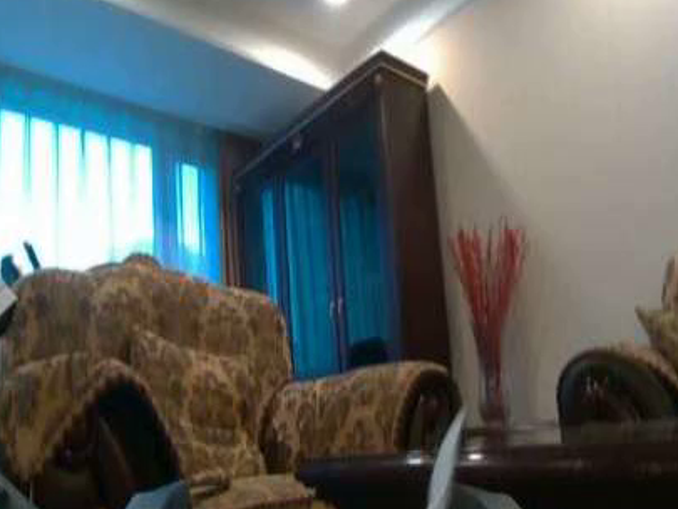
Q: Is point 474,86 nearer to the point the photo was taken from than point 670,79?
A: No.
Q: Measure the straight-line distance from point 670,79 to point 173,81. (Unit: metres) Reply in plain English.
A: Taking depth into account, point 670,79 and point 173,81 are 2.75 m apart.
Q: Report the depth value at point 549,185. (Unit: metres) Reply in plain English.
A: Along the camera's viewing axis, point 549,185 is 2.76 m out.
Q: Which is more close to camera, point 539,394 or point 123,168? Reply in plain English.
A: Point 539,394 and point 123,168 differ in depth, and the closer of them is point 539,394.
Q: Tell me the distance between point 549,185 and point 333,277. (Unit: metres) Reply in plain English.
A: The estimated distance from point 333,277 to point 549,185 is 1.22 m.
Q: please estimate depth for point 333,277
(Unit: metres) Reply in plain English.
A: The depth at point 333,277 is 3.27 m.
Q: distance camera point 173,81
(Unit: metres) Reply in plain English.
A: Seen from the camera, point 173,81 lies at a depth of 3.59 m.
